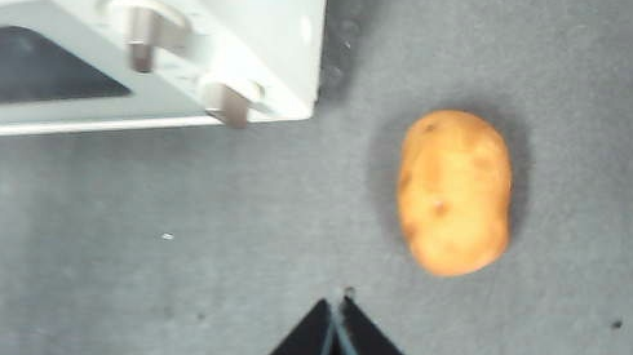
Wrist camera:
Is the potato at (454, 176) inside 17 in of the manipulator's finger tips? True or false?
True

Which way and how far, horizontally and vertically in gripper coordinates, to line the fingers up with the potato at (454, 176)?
2.3 in right and 0.9 in down

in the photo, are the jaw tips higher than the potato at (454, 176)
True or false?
False

